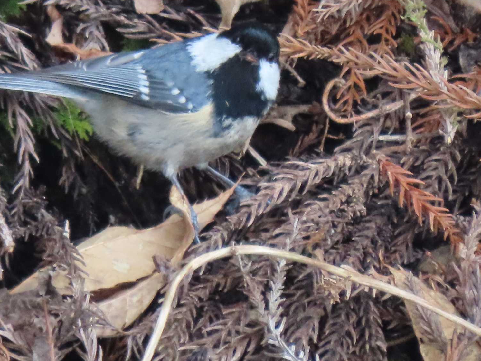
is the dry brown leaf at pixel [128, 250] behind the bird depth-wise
no
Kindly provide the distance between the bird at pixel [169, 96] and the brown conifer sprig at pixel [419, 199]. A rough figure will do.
Straight line: 11 centimetres.
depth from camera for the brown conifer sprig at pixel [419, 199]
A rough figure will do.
29 centimetres from the camera.
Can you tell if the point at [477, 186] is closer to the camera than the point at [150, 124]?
yes
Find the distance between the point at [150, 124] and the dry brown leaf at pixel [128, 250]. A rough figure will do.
About 8 centimetres, straight-line.
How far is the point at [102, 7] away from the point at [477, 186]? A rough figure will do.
14 centimetres or so.
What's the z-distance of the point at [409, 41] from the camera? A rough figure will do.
Its depth is about 32 centimetres.
